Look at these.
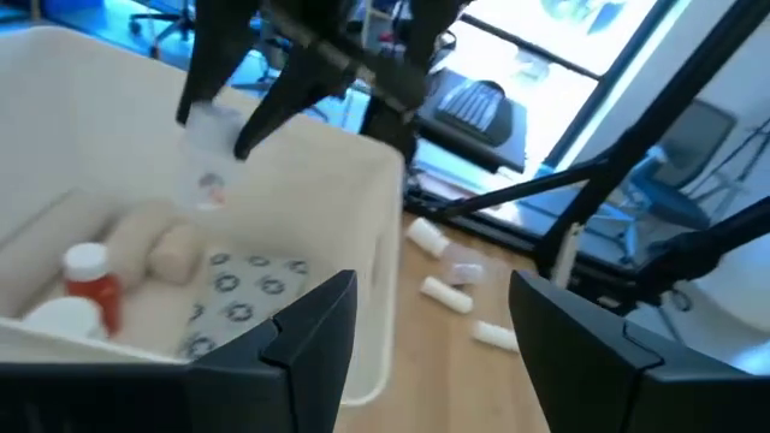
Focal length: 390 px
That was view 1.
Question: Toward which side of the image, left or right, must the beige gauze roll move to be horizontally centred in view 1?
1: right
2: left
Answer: 1

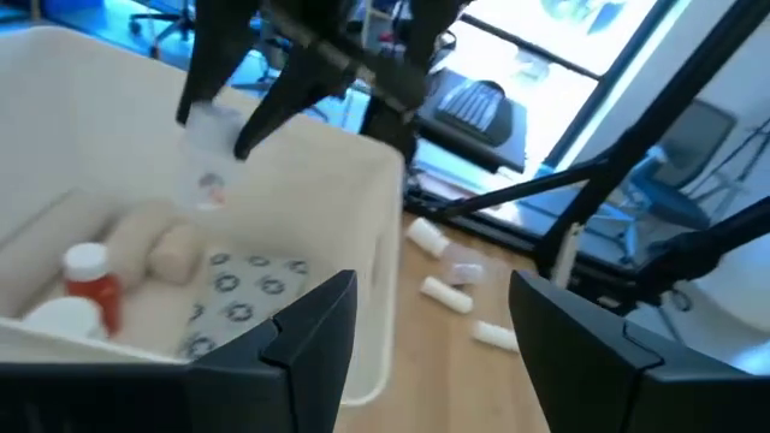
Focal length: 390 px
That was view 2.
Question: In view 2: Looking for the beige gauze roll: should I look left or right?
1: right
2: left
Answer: 2

